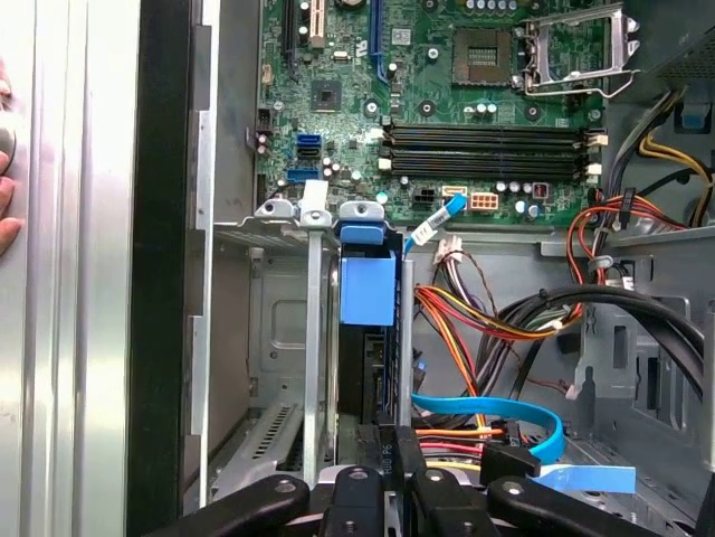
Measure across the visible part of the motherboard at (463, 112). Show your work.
Physical span ≈ 24.3 cm
Edges: (258, 112), (601, 112)
Span in the image = 601 − 258 = 343 px
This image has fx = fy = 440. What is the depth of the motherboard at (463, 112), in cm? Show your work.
Depth = focal length × physical span ÷ span in the image = 440 × 24.3 ÷ 343 = 31.2 cm
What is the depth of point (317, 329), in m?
0.177
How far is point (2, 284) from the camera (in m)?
0.336
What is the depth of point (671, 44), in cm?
25.6
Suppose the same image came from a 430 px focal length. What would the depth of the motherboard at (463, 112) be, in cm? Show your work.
Depth = focal length × physical span ÷ span in the image = 430 × 24.3 ÷ 343 = 30.5 cm
